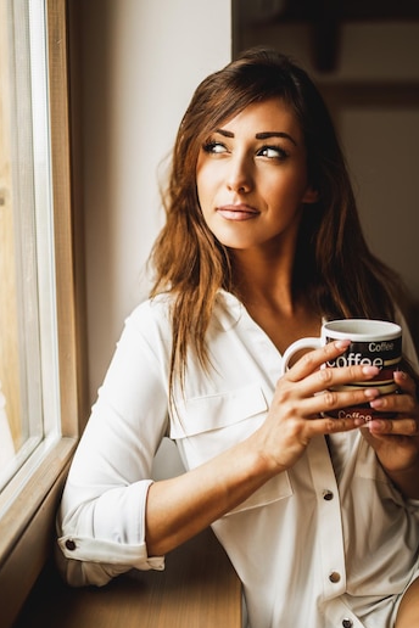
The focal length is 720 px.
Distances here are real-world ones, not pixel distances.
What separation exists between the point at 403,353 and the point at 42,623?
754mm

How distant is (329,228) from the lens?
1350 mm

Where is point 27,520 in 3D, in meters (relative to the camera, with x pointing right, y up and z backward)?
(-0.25, -0.28, -0.98)

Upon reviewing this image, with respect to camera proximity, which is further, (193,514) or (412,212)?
(412,212)

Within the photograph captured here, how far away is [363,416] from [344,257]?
499 mm

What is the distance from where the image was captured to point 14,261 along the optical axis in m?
1.11

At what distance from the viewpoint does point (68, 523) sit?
3.48ft

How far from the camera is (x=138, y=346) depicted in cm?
112

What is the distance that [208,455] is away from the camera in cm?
113

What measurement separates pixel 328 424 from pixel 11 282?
52 centimetres

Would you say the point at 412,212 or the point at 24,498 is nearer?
the point at 24,498

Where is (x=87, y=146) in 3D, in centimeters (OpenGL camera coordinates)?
(-23, 31, -134)

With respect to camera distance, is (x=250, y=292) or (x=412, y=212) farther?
(x=412, y=212)

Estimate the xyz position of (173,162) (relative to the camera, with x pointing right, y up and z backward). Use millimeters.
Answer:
(-64, 269, -1268)

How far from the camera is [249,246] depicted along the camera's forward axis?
3.84 ft

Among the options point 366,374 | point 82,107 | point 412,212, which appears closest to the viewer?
point 366,374

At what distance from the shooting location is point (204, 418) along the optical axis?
3.69ft

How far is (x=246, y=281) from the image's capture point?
4.24ft

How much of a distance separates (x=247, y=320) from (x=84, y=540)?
0.43 metres

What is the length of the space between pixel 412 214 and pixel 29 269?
4.50 feet

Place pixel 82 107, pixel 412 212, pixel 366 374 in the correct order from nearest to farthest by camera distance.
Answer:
1. pixel 366 374
2. pixel 82 107
3. pixel 412 212

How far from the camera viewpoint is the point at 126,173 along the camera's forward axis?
1.36 m

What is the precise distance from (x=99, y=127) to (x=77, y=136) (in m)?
0.06
